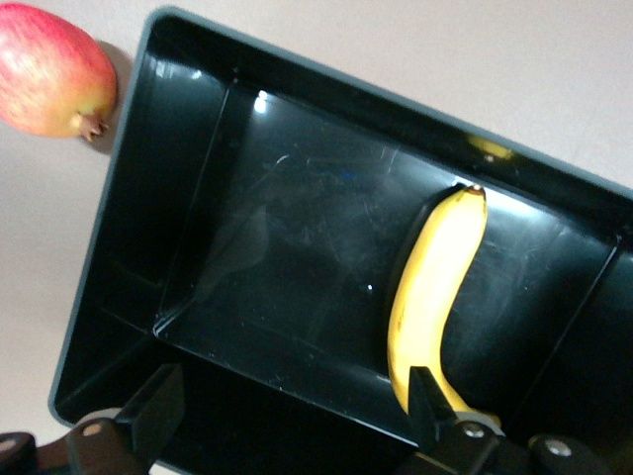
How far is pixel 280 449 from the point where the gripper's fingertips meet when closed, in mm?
130

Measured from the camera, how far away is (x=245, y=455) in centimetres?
25.0

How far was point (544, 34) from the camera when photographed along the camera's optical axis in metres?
0.248

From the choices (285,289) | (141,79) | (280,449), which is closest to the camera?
(141,79)

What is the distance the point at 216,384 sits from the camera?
0.300m

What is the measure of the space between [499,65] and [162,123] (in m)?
0.219

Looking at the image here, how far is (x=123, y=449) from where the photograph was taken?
0.091 metres

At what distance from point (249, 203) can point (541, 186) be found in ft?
0.641

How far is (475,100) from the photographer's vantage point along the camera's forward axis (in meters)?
0.261

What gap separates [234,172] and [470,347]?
0.223 metres

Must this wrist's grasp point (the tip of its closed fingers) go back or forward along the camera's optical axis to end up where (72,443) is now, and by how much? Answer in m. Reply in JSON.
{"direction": "back", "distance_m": 0.066}

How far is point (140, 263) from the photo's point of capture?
0.255 m

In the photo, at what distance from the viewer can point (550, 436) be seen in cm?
10.1

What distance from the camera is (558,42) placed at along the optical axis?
248 millimetres

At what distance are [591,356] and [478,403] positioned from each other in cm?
9.0

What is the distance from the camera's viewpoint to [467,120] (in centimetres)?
26.4

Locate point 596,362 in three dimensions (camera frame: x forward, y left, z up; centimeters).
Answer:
(25.1, -18.3, -8.0)

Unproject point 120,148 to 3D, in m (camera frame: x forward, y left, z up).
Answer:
(0.190, 0.100, 0.046)

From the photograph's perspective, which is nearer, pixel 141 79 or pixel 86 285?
pixel 141 79

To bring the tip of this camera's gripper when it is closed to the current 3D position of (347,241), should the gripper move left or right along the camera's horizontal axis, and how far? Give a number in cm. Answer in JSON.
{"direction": "right", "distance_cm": 3.1}

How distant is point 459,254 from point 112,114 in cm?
26.7

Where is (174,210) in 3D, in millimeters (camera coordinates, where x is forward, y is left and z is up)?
(272, 103, 22)

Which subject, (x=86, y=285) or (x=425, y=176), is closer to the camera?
(x=86, y=285)

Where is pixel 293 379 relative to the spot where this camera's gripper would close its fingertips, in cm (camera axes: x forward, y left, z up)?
(15.2, 1.1, -5.1)

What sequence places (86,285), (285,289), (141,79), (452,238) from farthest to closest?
(285,289), (452,238), (86,285), (141,79)

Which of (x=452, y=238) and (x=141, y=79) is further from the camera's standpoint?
(x=452, y=238)

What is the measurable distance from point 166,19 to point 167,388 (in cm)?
16.2
